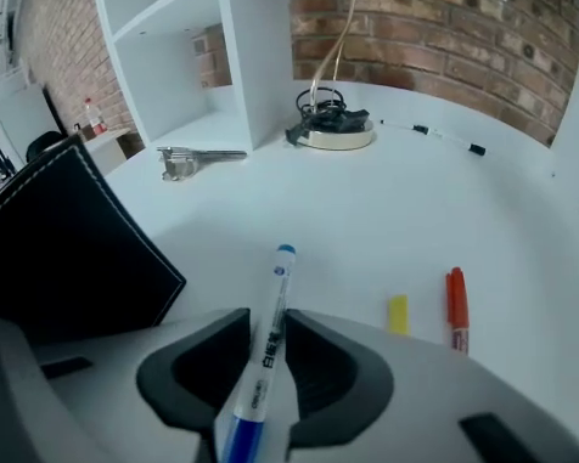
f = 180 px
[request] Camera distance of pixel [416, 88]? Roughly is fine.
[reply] That's 0.32 m.
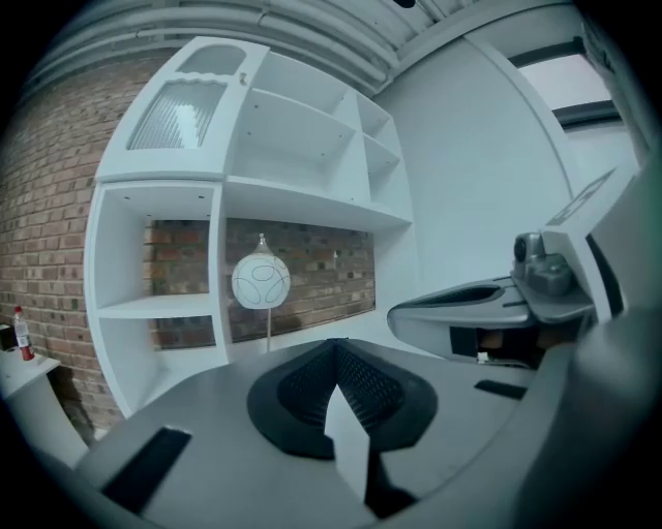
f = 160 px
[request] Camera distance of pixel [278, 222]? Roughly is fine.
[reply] That's 0.61 m.
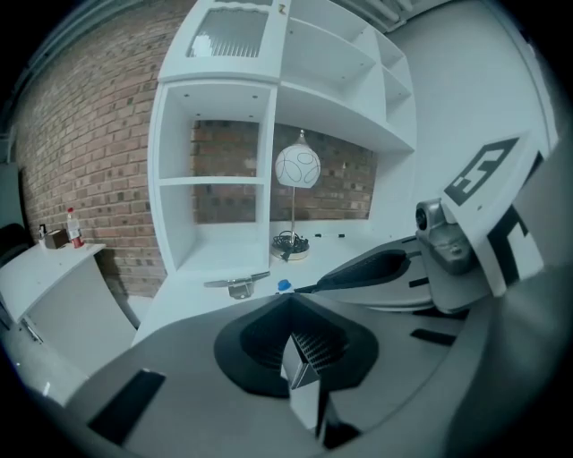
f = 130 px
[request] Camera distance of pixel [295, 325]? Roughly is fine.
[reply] That's 0.10 m.
